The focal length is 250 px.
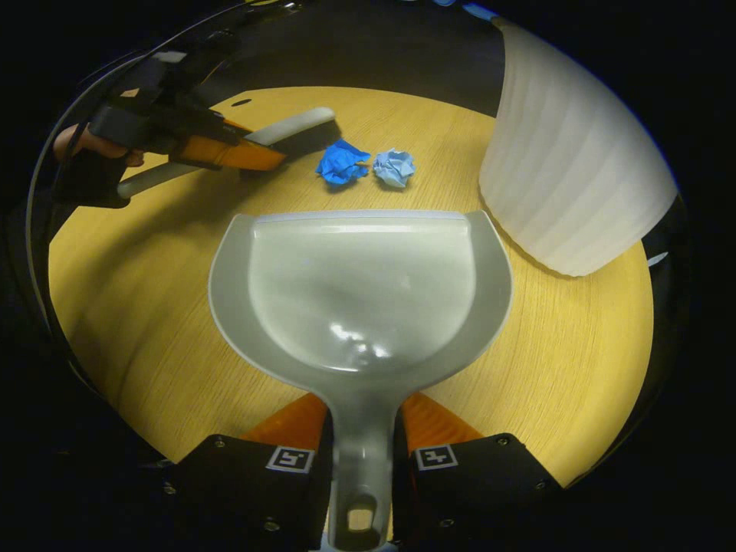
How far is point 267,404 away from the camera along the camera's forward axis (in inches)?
6.03

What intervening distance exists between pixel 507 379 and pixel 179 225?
14.89 inches

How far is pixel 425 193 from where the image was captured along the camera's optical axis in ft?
0.77

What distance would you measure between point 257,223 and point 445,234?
15.9 centimetres

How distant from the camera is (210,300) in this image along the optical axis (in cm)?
13.8

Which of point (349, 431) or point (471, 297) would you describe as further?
point (471, 297)

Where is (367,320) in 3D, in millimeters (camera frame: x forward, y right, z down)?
(167, 0, 35)

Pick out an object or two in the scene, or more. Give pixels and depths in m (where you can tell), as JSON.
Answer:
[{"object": "pan", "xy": [359, 287], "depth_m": 0.176}, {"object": "paler wad", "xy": [395, 166], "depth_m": 0.213}, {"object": "desktop", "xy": [133, 307]}, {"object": "bin", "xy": [569, 177]}, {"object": "broom", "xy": [285, 126], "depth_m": 0.218}, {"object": "dark blue paper", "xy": [341, 164], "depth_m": 0.211}]

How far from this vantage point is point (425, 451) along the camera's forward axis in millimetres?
66

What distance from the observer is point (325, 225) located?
0.19 metres

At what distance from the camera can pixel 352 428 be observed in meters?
0.10

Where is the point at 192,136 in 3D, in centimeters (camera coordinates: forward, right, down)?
(12.9, -14.4, -13.2)

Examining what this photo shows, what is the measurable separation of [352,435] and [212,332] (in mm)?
153

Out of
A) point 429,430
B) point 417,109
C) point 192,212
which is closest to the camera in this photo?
point 429,430

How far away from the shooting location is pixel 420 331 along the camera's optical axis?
16.1cm

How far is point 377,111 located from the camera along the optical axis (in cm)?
31.4

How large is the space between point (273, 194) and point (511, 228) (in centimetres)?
24.4

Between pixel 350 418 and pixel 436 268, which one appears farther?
pixel 436 268
